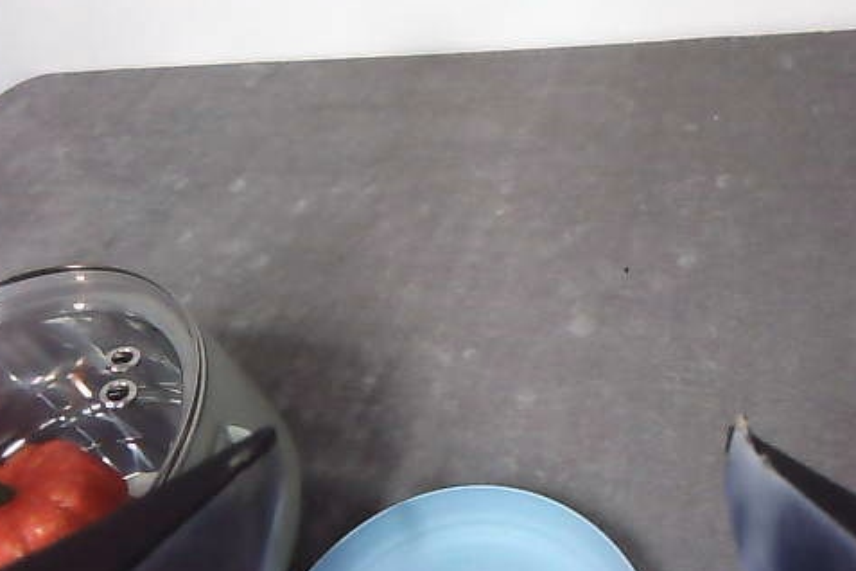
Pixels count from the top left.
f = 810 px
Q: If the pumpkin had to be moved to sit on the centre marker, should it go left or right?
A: Right.
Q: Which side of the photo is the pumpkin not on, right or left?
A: Right.
